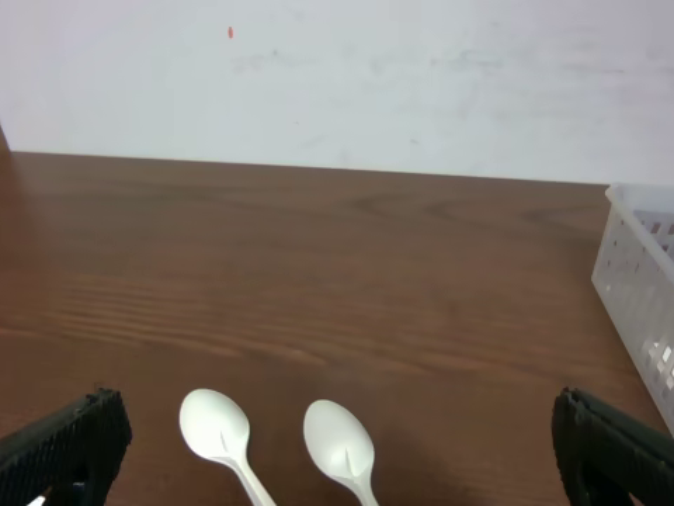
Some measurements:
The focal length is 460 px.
The straight-line distance between the gripper tips and the white basket seen at (670, 288) is 0.274 m.
Along where the gripper points, the separation between its tips and the white utensil seen at (339, 442) is 0.121 m.
The sideways and vertical offset from the gripper's axis to the white utensil seen at (339, 442) is 0.003 m right and 0.145 m down.
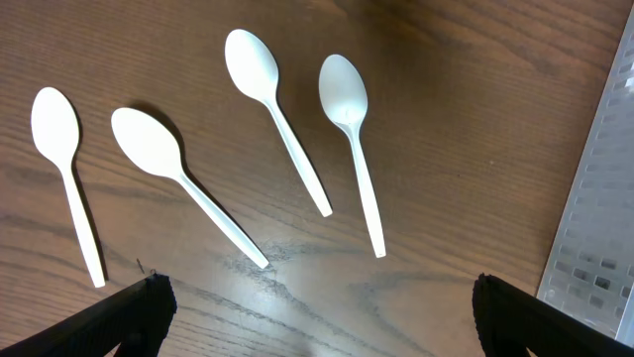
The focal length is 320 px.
The straight-line distance between the gripper tips and the white plastic spoon seen at (146, 140) is 0.222 m.
Along where the gripper points, the separation between its tips and the white utensil seen at (252, 64) is 0.201 m.
The sideways and vertical offset from the gripper's axis to the white utensil seen at (252, 64) is 0.054 m left and 0.041 m up.
